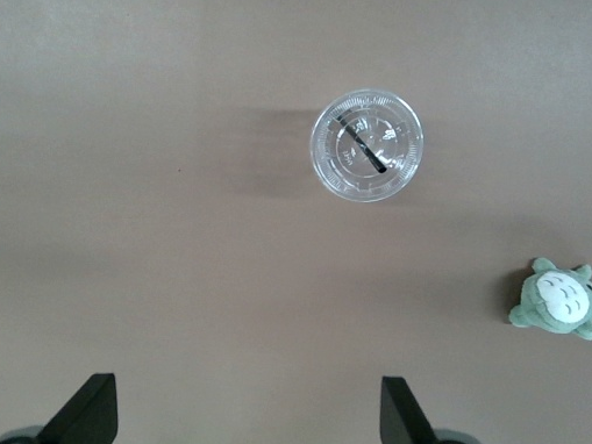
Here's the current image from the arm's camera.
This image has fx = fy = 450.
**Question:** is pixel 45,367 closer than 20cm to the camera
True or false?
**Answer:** False

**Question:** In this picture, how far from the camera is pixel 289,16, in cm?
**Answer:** Roughly 49.5cm.

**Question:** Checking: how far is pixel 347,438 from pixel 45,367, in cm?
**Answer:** Roughly 43.6cm.

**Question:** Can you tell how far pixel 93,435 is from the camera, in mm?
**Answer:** 131mm or so.

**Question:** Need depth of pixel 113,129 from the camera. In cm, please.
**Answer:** I'd estimate 52.1cm.

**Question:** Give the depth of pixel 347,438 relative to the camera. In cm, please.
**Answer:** I'd estimate 65.0cm.

